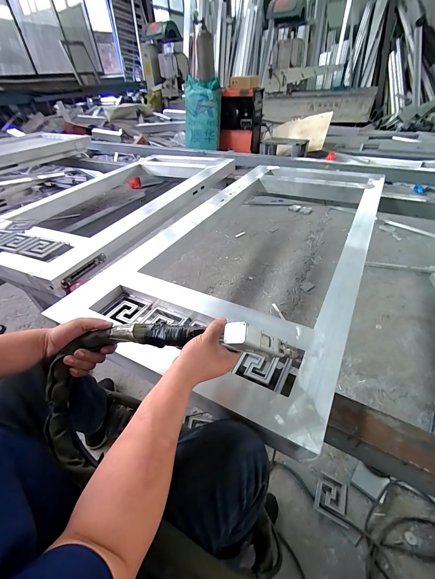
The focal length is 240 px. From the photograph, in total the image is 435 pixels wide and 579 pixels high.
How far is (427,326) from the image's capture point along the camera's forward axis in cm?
122.4

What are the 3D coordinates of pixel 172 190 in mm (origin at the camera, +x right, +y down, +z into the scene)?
(-234, -501, 1336)

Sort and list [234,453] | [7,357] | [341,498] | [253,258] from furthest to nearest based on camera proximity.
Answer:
[253,258] > [341,498] > [7,357] > [234,453]

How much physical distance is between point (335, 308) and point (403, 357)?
2.639ft

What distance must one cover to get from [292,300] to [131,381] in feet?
3.19

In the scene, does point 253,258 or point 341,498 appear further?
point 253,258

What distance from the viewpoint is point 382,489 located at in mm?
666

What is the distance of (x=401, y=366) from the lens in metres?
1.05

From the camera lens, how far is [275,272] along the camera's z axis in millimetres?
1636

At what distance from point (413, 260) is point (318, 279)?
0.85 metres

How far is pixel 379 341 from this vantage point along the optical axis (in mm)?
1164

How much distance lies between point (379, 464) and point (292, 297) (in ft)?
3.50

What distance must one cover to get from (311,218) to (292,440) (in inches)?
90.57

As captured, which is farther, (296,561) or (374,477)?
(374,477)

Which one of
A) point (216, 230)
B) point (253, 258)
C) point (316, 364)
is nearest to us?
point (316, 364)

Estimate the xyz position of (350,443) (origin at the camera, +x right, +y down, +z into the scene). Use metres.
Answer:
(0.259, 0.302, 0.433)

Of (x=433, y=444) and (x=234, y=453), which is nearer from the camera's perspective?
(x=234, y=453)

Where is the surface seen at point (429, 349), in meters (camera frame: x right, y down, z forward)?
(1.001, 0.292, 1.116)

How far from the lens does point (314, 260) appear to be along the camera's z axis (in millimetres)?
1756

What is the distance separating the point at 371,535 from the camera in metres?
0.59

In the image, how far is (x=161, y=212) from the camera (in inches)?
47.09

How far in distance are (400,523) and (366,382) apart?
1.514 ft

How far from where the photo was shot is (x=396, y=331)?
120.1 centimetres
